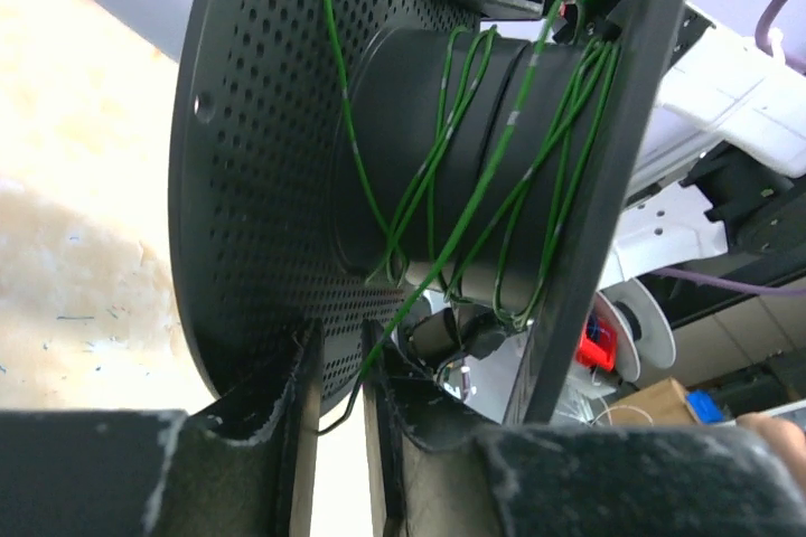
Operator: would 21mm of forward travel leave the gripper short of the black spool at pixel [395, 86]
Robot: Yes.
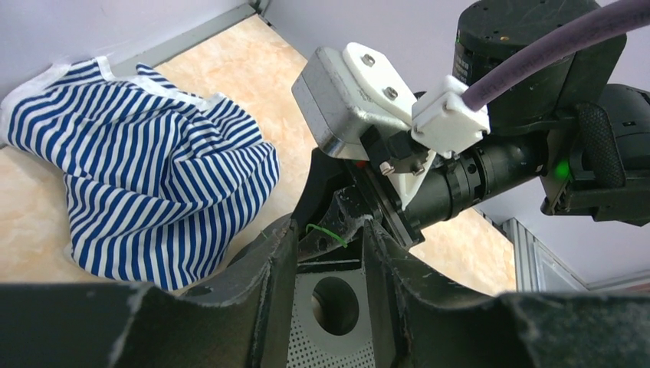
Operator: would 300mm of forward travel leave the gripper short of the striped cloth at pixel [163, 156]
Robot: No.
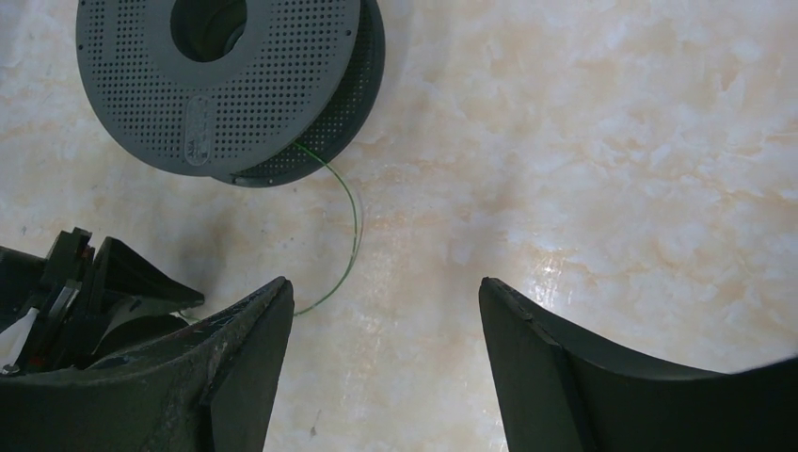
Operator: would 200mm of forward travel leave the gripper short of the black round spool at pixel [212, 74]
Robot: No.
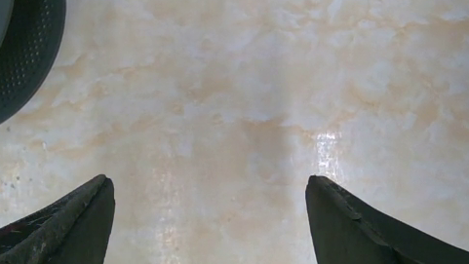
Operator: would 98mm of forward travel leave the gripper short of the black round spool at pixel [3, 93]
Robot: Yes.
